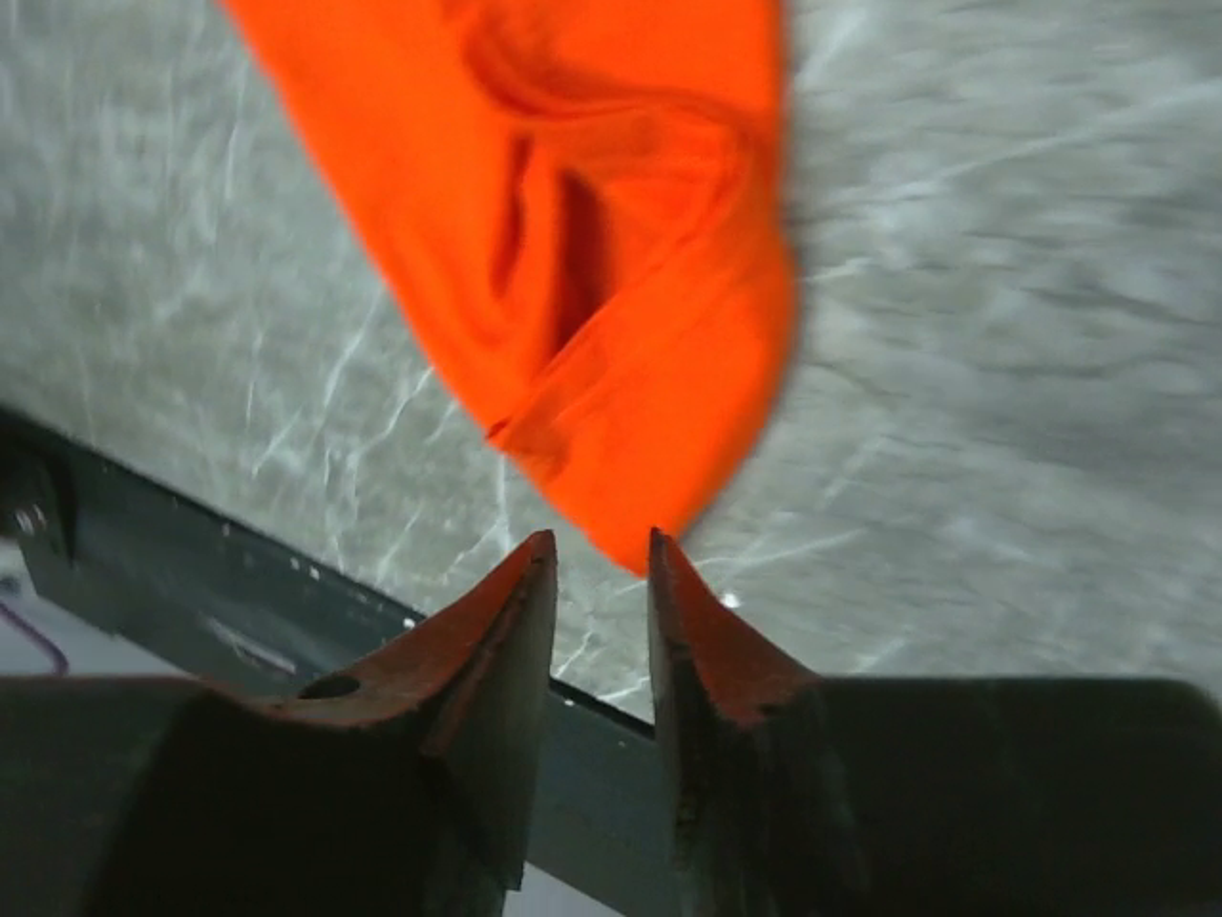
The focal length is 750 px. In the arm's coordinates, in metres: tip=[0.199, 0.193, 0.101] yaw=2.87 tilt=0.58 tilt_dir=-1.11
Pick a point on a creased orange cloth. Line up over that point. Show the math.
Creased orange cloth: at (554, 170)
Spot straight below the gripper: (718, 411)
Offset right in the image ≈ -0.048 m
Offset up in the image ≈ 0.063 m
Image right, in the arm's axes = (cos(yaw), sin(yaw)) = (cos(2.87), sin(2.87)) = (-0.963, 0.268)
Image up, in the arm's axes = (-sin(yaw), cos(yaw)) = (-0.268, -0.963)
Move = offset right · image right + offset up · image up = -0.048 · (-0.963, 0.268) + 0.063 · (-0.268, -0.963) = (0.029, -0.074) m
Target = tip + move = (0.199, 0.193) + (0.029, -0.074) = (0.228, 0.119) m
Distance to move = √(0.029² + (-0.074)²) = 0.079 m
Lined up before the move (within 0.02 m)? 0.079 ≥ 0.02, so no
